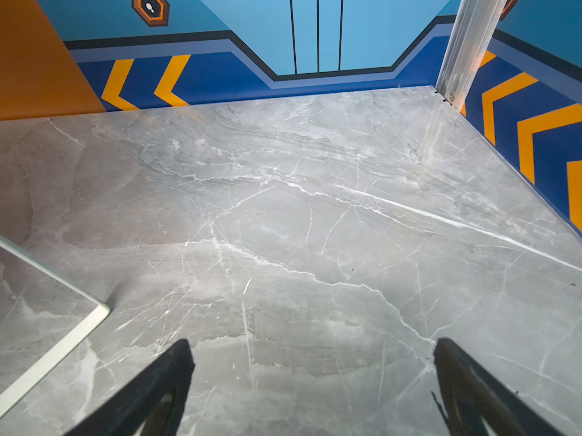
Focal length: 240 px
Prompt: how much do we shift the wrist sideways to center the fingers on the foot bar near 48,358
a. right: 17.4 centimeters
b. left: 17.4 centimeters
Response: b.

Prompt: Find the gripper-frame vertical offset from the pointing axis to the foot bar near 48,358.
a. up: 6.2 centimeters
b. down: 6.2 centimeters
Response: b.

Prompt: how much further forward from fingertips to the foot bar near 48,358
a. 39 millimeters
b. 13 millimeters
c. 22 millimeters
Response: a.

